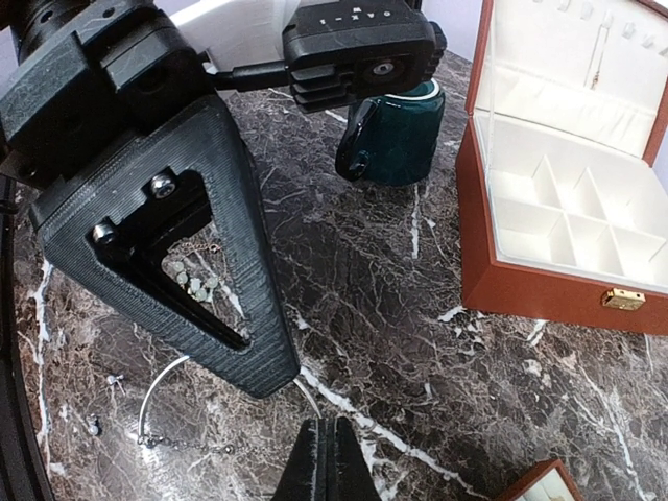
> the depth at the mixed jewelry at pixel 194,282?
A: 25 cm
B: 12 cm
A
> How much is the distance from the mixed jewelry at pixel 194,282 to the dark marble desk at pixel 418,313?
A: 16 cm
B: 28 cm
A
> Between the open wooden box at pixel 543,292 and the dark green cup at pixel 402,136, how far is it?
A: 16 cm
B: 33 cm
A
> distance from camera to the stud at pixel 94,426?
A: 8 cm
B: 12 cm
C: 29 cm
D: 19 cm
D
